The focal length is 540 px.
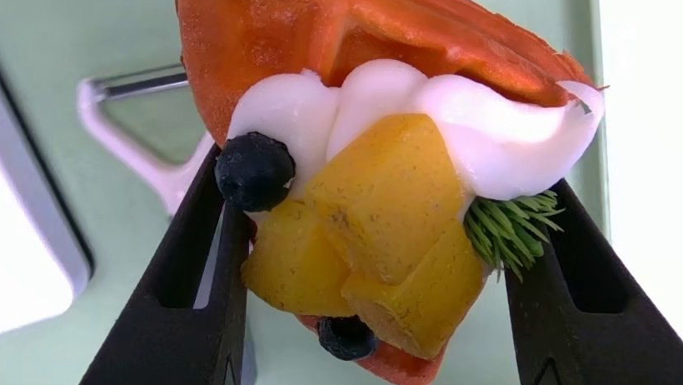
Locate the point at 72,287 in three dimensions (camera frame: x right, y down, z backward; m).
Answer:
(-0.107, 0.038, -0.213)

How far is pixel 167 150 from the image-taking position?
0.216 metres

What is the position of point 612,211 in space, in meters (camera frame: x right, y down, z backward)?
(0.105, 0.007, -0.213)

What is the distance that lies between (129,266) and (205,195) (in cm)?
14.9

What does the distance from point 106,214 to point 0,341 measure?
0.299 feet

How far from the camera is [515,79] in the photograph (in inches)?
3.79

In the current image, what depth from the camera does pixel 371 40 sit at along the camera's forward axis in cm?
10.2

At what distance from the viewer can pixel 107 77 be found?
209 mm

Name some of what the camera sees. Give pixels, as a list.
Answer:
- waffle slice [334, 37]

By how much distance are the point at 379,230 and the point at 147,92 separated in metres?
0.153

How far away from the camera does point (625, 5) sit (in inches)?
7.48

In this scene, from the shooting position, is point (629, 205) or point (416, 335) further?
point (629, 205)

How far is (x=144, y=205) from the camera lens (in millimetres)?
226

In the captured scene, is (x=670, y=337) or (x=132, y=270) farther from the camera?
(x=132, y=270)

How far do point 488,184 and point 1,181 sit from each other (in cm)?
18.3

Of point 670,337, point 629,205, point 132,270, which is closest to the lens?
point 670,337

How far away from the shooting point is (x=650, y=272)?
0.220 metres

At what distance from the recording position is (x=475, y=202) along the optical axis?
0.095 meters
